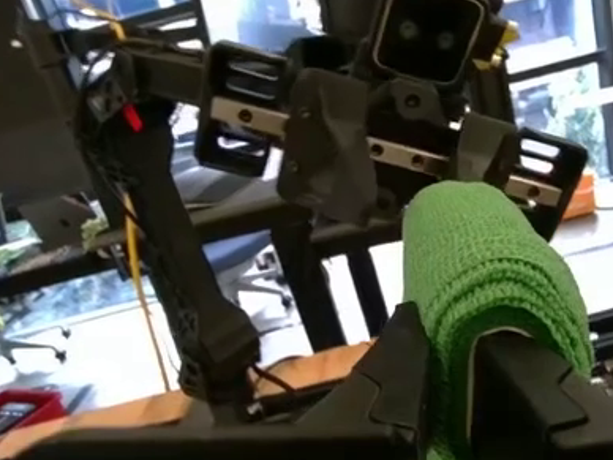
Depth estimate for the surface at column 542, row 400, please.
Maybe 6.2 cm.
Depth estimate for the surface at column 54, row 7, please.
Maybe 294.2 cm.
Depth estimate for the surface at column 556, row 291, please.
Maybe 8.6 cm.
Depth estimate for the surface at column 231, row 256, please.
Maybe 284.6 cm.
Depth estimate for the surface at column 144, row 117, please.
Maybe 49.2 cm.
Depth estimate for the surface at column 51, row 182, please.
Maybe 315.6 cm.
